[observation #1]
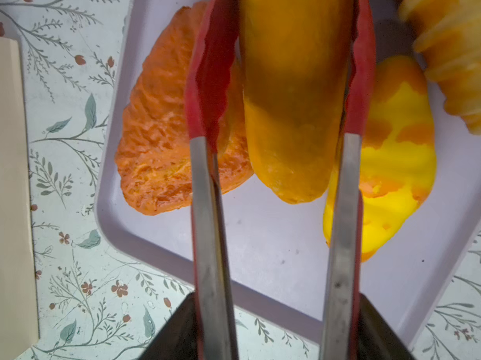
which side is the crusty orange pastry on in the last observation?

Left

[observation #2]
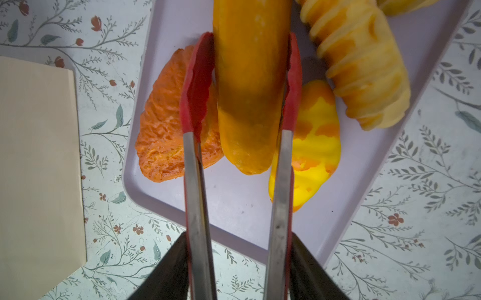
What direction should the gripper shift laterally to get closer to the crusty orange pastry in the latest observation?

Left

